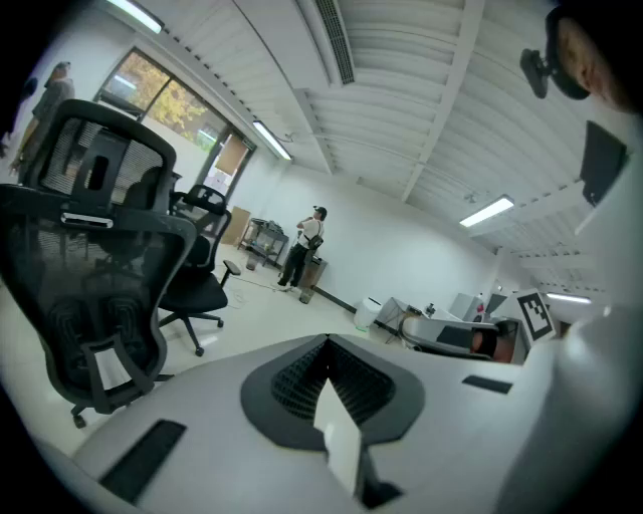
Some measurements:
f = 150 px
The camera is separated from pixel x=254, y=139 by 9.6 ft.
The depth of pixel x=299, y=273 is 9.2 ft.
Pixel x=377, y=334 has a depth from the camera of 8.8 ft.
